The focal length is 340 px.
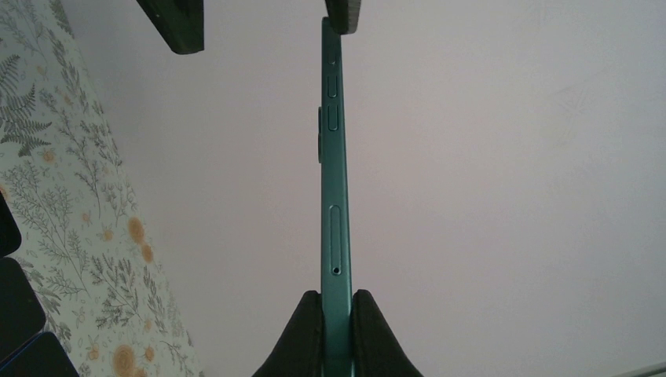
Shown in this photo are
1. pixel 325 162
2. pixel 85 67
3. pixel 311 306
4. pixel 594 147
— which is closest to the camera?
pixel 311 306

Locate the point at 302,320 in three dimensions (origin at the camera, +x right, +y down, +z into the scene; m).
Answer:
(-0.007, 0.028, 0.074)

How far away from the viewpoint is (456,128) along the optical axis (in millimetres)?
526

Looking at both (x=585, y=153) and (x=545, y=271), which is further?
(x=545, y=271)

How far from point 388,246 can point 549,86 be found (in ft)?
1.17

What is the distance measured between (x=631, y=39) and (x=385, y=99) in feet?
1.29

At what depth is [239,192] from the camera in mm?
535

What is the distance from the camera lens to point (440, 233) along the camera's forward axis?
0.56 m

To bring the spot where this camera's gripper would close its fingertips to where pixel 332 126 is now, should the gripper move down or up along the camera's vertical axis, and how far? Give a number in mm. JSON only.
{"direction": "up", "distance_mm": 55}

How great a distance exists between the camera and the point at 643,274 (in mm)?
605

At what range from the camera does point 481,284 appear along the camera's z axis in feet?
1.93

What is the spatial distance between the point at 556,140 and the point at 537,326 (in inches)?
13.32

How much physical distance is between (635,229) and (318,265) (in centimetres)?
55.8

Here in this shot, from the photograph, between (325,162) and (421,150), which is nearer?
(325,162)

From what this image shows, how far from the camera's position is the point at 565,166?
21.68 inches

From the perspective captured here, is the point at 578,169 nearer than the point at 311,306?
No

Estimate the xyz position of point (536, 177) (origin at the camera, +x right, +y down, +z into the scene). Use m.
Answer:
(0.331, -0.024, 0.551)

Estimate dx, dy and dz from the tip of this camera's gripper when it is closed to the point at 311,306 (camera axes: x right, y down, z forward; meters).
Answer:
(-0.007, -0.006, -0.014)

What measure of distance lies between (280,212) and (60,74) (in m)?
0.34

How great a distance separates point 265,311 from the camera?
579 mm

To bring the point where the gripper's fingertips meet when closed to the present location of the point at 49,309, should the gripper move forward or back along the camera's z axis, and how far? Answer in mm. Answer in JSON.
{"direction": "forward", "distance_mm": 224}

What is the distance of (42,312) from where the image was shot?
0.30 metres

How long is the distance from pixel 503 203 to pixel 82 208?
0.60 m

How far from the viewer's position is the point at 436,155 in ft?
1.75

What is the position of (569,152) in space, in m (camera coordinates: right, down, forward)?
(0.385, -0.063, 0.546)

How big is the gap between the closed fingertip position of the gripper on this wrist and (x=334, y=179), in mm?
38

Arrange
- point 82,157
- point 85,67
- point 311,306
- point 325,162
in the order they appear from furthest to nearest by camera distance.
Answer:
point 85,67, point 82,157, point 325,162, point 311,306
